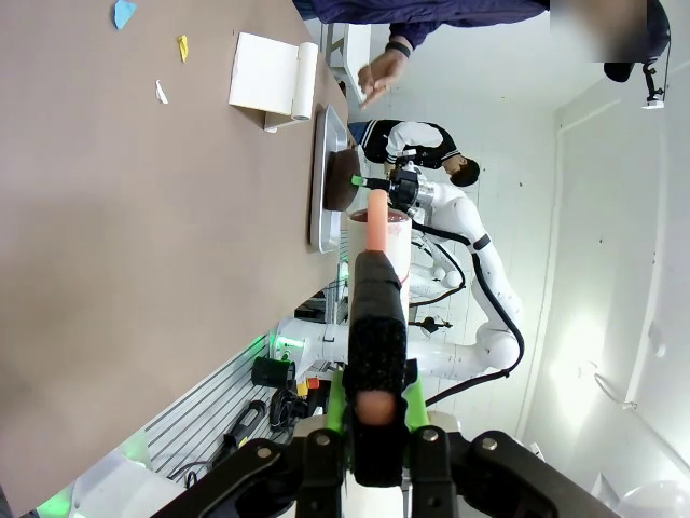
Seen from the camera, the surface at (154,166) lies at a depth of 31.8 cm.
From the camera's viewpoint, the closer of the surface at (288,49) and the black bar seen at (377,324) is the black bar seen at (377,324).
Relative to the camera, the surface at (636,299) sits at a depth of 200.1 cm.
Behind the surface at (47,350), at a greater camera distance, sits the surface at (579,430), by 228.9 cm.
